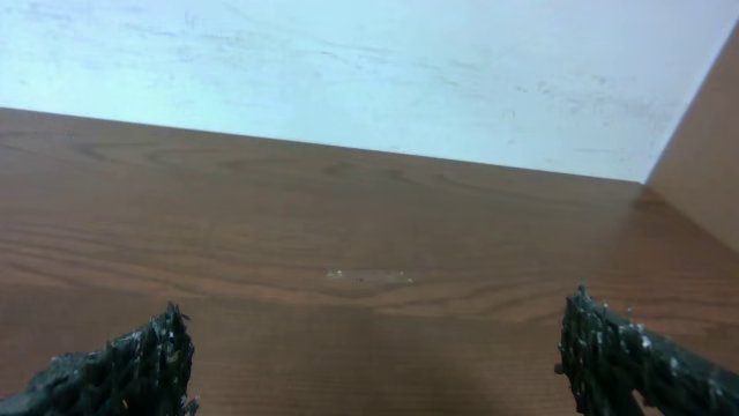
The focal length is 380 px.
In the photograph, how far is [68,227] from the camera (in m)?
0.368

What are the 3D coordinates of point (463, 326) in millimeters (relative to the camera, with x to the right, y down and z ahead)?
(84, 103, 322)

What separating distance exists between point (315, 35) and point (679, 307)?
541 mm

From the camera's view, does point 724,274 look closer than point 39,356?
No

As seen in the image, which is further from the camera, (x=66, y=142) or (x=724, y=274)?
(x=66, y=142)

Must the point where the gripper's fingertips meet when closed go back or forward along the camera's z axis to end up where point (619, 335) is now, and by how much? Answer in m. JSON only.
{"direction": "back", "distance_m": 0.020}

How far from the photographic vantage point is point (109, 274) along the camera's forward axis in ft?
1.056

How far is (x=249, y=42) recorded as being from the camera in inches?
20.79

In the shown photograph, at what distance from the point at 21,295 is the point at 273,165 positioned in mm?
305

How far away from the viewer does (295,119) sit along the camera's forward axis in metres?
0.588

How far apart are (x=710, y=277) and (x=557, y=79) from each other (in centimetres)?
32.7

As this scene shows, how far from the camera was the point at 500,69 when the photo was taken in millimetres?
557

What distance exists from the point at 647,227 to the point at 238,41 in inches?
24.82

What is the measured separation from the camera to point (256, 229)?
401 millimetres

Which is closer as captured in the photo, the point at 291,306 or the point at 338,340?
the point at 338,340

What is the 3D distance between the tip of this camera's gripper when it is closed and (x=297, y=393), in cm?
18.8

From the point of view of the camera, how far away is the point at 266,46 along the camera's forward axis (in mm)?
532

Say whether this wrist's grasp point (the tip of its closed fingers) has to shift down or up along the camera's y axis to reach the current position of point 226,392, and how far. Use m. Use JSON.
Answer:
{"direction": "down", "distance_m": 0.089}

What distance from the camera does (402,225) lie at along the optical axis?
44.2 cm

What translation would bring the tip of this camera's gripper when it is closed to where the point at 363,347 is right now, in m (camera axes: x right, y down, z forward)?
(-0.002, 0.075, 0.196)

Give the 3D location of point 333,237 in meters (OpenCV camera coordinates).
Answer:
(-0.035, 0.034, 0.405)

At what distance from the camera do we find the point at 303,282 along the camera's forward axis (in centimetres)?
34.3

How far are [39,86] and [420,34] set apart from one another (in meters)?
0.567

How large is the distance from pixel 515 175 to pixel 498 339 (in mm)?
363

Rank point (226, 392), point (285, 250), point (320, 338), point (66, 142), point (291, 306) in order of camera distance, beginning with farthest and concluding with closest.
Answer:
point (66, 142) > point (285, 250) > point (291, 306) > point (320, 338) > point (226, 392)

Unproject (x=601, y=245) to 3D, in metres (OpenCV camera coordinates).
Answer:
(0.290, 0.048, 0.460)

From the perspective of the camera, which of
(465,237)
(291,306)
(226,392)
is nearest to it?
(226,392)
